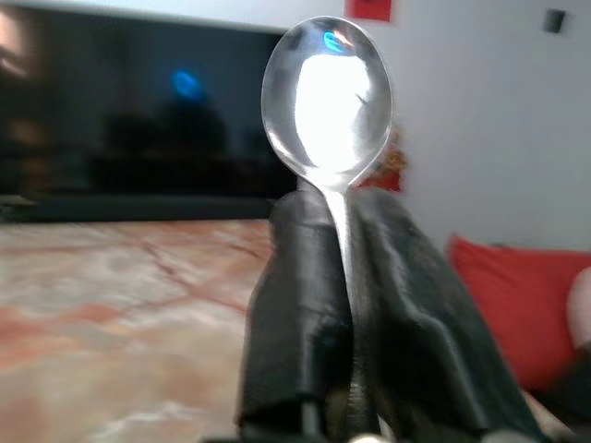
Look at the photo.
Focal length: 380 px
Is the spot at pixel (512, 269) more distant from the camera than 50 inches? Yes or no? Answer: no
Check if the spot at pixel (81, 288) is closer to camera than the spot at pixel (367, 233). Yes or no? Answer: no
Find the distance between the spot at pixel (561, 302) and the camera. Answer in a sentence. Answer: The camera's distance to the spot at pixel (561, 302) comes out to 32 inches.
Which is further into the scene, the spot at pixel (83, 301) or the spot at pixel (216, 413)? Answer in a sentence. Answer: Given the spot at pixel (83, 301) and the spot at pixel (216, 413), the farther one from the lens is the spot at pixel (83, 301).
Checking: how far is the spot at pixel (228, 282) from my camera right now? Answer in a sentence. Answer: The depth at the spot at pixel (228, 282) is 22 inches.
